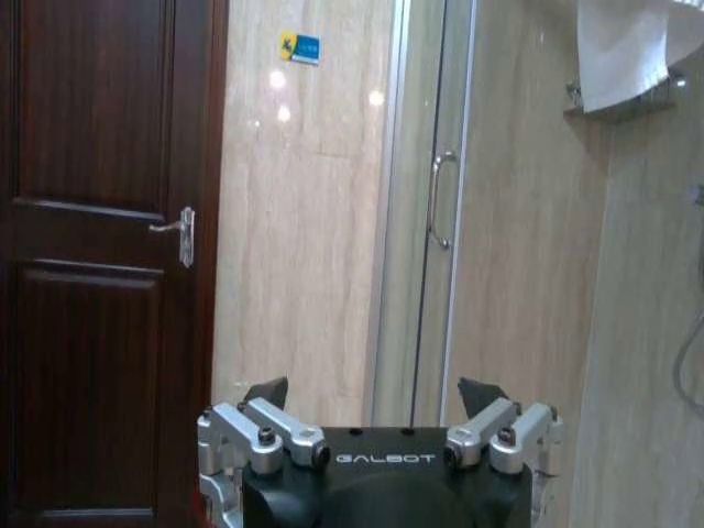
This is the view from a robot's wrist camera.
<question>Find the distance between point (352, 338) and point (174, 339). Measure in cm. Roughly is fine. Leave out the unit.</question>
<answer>61</answer>
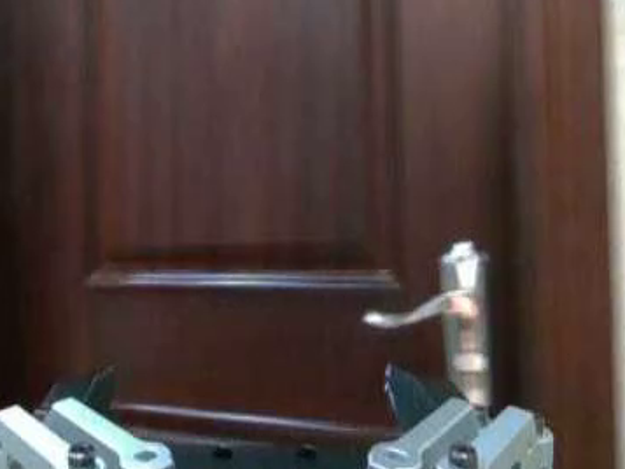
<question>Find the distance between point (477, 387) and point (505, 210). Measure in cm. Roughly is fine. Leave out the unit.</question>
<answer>15</answer>
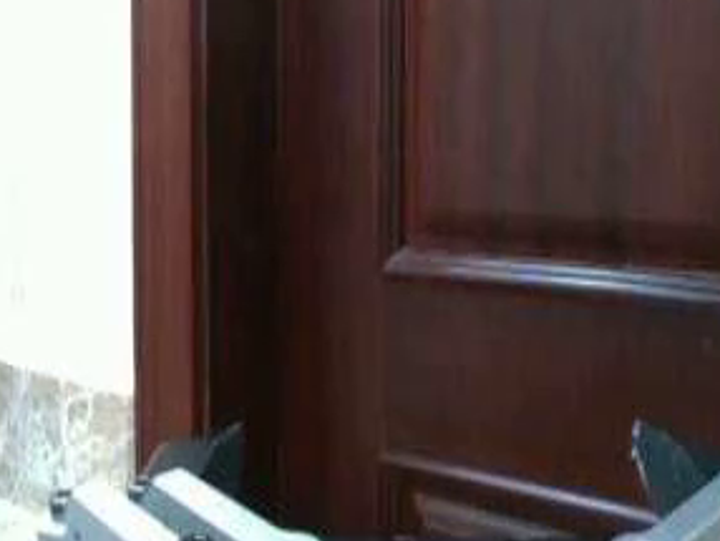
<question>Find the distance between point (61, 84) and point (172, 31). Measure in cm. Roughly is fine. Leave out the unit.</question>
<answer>18</answer>
